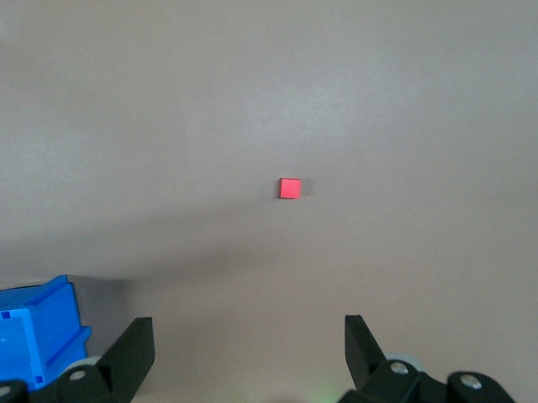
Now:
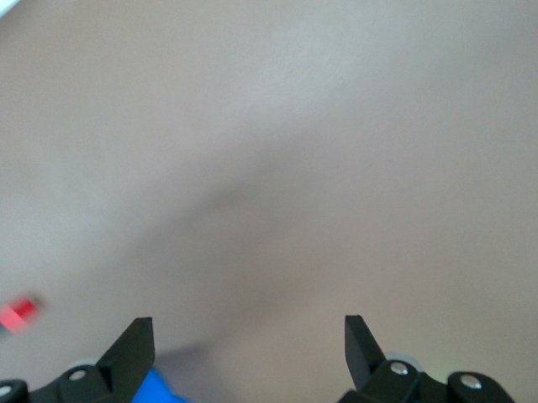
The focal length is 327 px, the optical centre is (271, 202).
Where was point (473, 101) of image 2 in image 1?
[413, 155]
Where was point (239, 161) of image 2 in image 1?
[223, 132]
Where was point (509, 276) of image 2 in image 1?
[403, 309]
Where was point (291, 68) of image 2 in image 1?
[289, 77]
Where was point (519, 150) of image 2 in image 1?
[435, 206]
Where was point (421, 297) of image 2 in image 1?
[329, 303]
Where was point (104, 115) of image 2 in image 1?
[130, 53]
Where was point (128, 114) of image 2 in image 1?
[150, 60]
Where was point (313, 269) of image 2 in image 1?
[249, 245]
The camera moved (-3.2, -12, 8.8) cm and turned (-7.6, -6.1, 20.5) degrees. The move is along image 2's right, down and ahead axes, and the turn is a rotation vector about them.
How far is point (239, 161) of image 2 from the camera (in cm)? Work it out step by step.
Match in image 1: (223, 132)
Lens distortion: small
With the camera's turn undone = (223, 132) rotated by (7.6, 6.1, -20.5) degrees = (227, 103)
Disparity in y = 103 - 161 = -58 px
Pixels from centre = 103 - 202 = -99 px
Depth = (focal length * move down - pixels from centre * move ahead) / disparity = (327 * (-12) - (-99) * 8.8) / (-58) = (-3924 - (-871.2)) / (-58) = -3052.8 / (-58) = 52.6 cm
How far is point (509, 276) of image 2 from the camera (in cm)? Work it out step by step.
Match in image 1: (403, 309)
Lens distortion: small
With the camera's turn undone = (403, 309) rotated by (7.6, 6.1, -20.5) degrees = (464, 208)
Disparity in y = 208 - 276 = -68 px
Pixels from centre = 208 - 202 = 6 px
Depth = (focal length * move down - pixels from centre * move ahead) / disparity = (327 * (-12) - 6 * 8.8) / (-68) = (-3924 - 52.8) / (-68) = -3976.8 / (-68) = 58.5 cm
